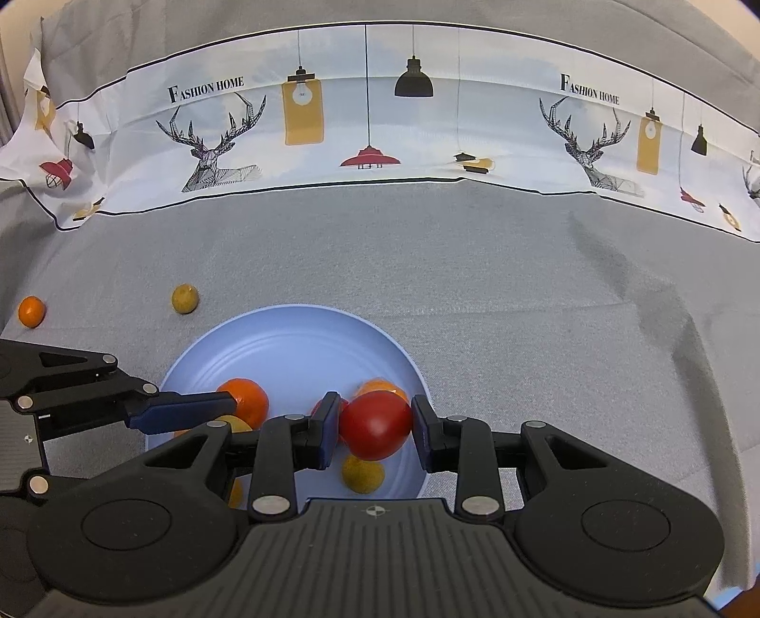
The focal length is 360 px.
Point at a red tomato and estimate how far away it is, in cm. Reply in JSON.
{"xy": [375, 423], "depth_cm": 13.0}
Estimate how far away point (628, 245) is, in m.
0.35
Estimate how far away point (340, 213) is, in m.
0.39
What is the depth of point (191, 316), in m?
0.31
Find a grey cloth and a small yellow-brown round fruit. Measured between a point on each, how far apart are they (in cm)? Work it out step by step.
Grey cloth: at (597, 318), depth ≈ 29.9 cm
Small yellow-brown round fruit: at (362, 477), depth ≈ 19.9 cm
Difference across the image ≈ 24.3 cm
Depth difference = 29.9 - 19.9 = 10.0 cm
Straight-line distance = √(difference across the image² + depth difference²) = √(24.3² + 10.0²) = 26.3 cm
